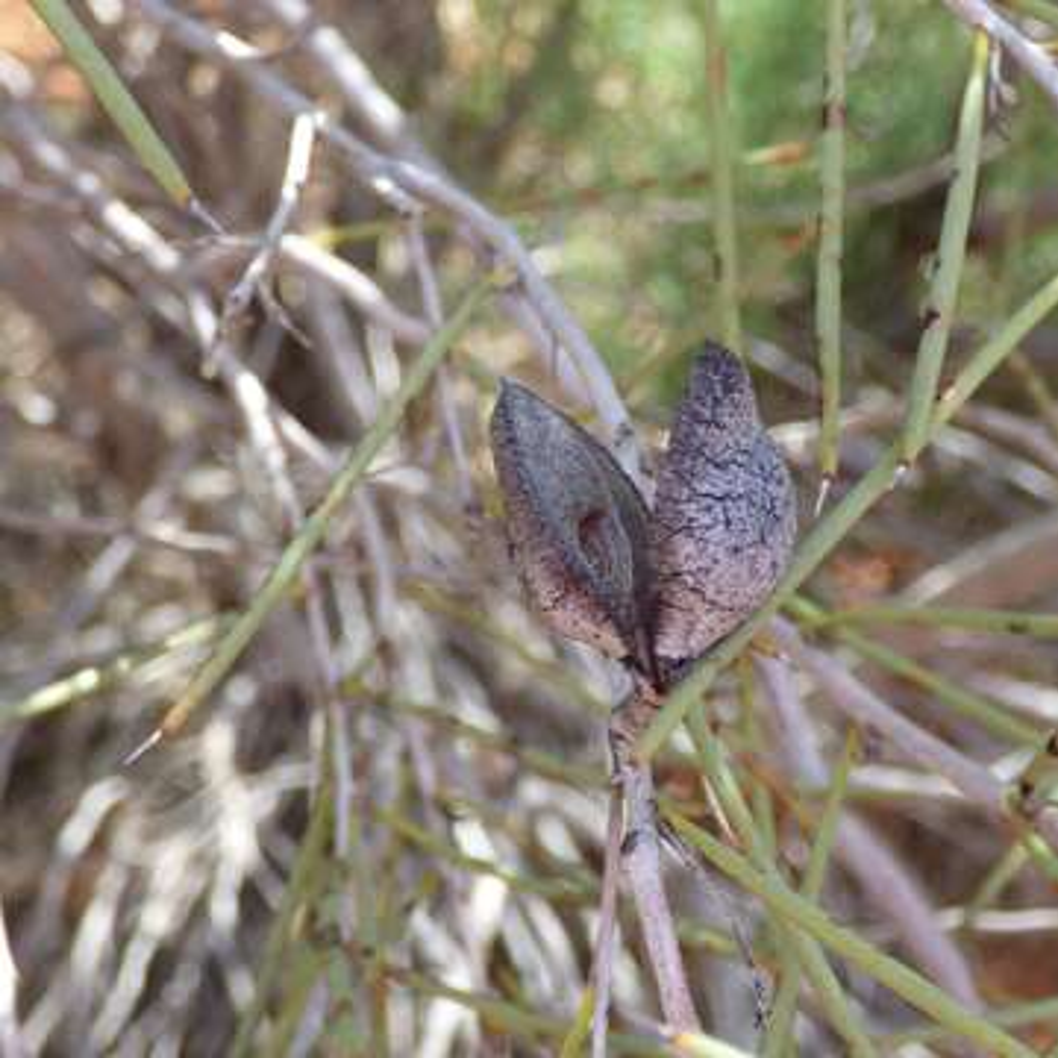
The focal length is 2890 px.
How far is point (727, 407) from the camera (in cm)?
21.6
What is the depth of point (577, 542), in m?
0.217
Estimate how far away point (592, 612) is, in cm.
21.6
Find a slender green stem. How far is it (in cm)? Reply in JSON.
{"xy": [865, 498], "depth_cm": 22.6}
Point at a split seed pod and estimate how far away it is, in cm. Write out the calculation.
Position in the image: (718, 512)
Edge pixels: (697, 656), (733, 354)
Span in pixels = √((733 - 697)² + (656 - 354)²) = 304 px
True span ≈ 2.3 cm
Distance = focal length × true span / span in pixels = 2890 × 2.3 / 304 = 21.9 cm
